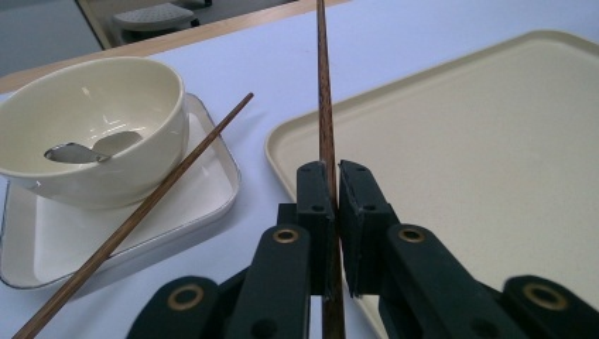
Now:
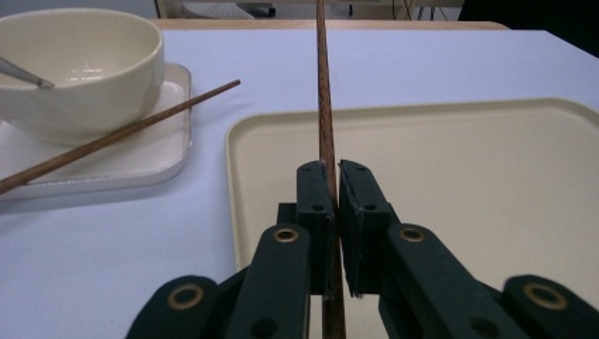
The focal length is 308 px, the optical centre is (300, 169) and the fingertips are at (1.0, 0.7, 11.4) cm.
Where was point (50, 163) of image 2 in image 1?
[122, 230]
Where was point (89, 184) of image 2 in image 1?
[165, 238]
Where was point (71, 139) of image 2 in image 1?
[127, 199]
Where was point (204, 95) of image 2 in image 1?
[226, 118]
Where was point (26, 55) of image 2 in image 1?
[40, 126]
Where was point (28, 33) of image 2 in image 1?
[38, 104]
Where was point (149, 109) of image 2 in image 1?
[184, 148]
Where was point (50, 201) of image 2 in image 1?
[131, 264]
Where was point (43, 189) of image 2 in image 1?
[123, 256]
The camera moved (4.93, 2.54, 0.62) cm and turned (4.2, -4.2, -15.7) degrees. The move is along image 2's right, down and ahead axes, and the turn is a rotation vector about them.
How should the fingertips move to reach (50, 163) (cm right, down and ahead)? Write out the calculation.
Match in image 1: (122, 230)
Lens distortion: small
With the camera's turn undone = (122, 230) rotated by (-4.2, 4.2, 15.7) degrees = (137, 204)
Shift in x = 137 − 50 = 87 px
Pixels from centre = 137 − 300 = -163 px
Depth = (focal length × move right − pixels from centre × move ahead) / shift = (308 × 4.93 − (-163) × 0.62) / 87 = (1518.44 − (-101.06)) / 87 = 1619.5 / 87 = 18.6 cm
Right of the camera ≈ -15.3 cm
Down from the camera ≈ -0.3 cm
Offset = (right, down, depth) − fingertips = (-15.3, -0.3, 18.6) − (1.0, 0.7, 11.4) = (-16.3, -1.0, 7.2) cm
Is that point where the fingertips would close? no
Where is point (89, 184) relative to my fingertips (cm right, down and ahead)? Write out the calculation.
Match in image 1: (165, 238)
Lens distortion: small
With the camera's turn undone = (165, 238) rotated by (-4.2, 4.2, 15.7) degrees = (173, 224)
Shift in x = 173 − 89 = 84 px
Pixels from centre = 173 − 300 = -127 px
Depth = (focal length × move right − pixels from centre × move ahead) / shift = (308 × 4.93 − (-127) × 0.62) / 84 = (1518.44 − (-78.74)) / 84 = 1597.18 / 84 = 19.0 cm
Right of the camera = (x − centre x) × depth / focal length = (89 − 300) × 19.0 / 308 = -13.0 cm
Down from the camera = (y − centre y) × depth / focal length = (184 − 169) × 19.0 / 308 = 0.9 cm
Offset = (right, down, depth) − fingertips = (-13.0, 0.9, 19.0) − (1.0, 0.7, 11.4) = (-14.0, 0.2, 7.6) cm
Is that point where the fingertips would close? no
